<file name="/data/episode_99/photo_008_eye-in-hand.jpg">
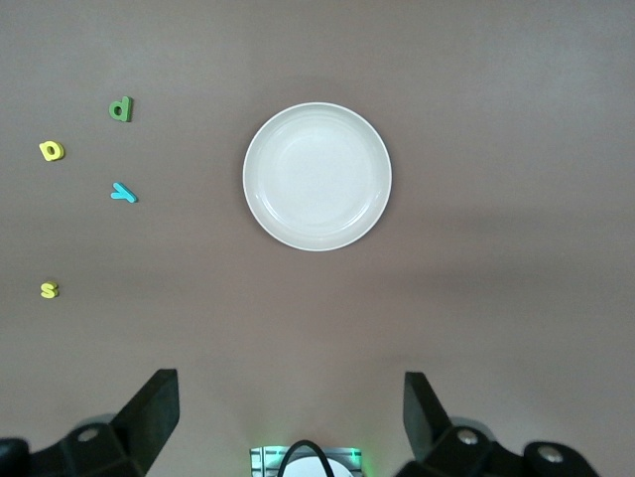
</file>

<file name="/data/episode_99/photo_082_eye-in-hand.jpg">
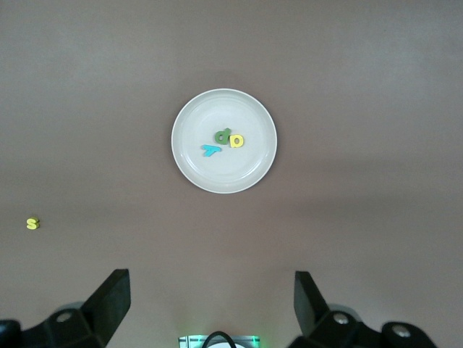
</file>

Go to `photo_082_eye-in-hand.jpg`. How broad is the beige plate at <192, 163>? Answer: Around 199mm
